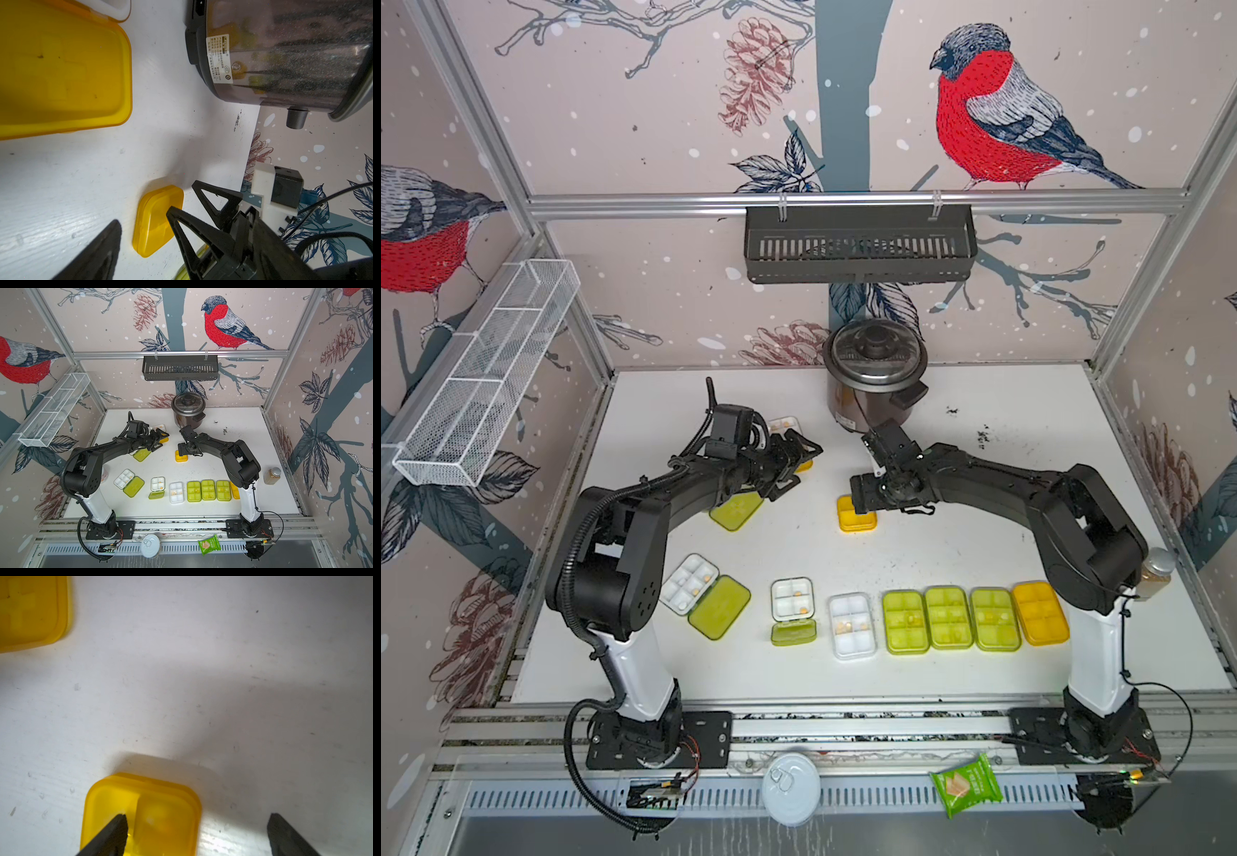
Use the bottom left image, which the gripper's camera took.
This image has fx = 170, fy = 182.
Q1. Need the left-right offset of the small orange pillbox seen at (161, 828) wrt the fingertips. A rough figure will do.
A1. Relative to the jaws, the side-to-side position of the small orange pillbox seen at (161, 828) is 0.02 m to the left.

